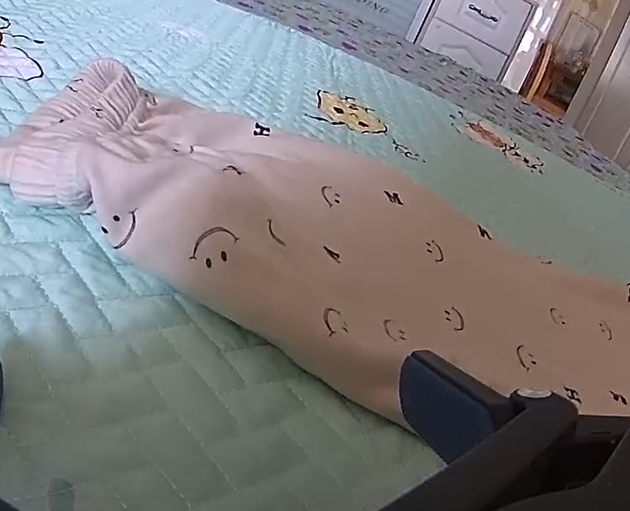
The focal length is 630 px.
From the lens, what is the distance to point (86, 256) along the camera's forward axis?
208mm

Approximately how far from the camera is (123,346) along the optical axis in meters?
0.181

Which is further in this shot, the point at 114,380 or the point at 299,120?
the point at 299,120

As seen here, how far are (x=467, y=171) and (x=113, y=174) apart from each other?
0.424m

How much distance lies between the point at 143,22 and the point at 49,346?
1.508 feet

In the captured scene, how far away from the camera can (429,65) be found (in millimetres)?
1300

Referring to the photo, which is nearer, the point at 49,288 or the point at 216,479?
the point at 216,479

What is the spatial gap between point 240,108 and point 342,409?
10.83 inches

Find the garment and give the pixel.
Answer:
[362, 264]

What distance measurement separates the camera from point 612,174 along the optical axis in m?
1.125

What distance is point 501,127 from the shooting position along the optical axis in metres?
0.912

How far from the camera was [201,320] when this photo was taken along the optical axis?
0.210 metres

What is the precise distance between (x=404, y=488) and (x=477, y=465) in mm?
111

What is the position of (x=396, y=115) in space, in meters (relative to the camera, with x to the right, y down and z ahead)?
(0.086, -0.143, 0.640)

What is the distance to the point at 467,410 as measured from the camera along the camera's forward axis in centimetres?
11.6

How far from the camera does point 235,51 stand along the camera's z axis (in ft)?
1.932

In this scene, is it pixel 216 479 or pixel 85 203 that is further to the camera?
pixel 85 203

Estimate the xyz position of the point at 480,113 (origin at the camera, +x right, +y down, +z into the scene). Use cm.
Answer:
(27.4, -22.3, 98.0)
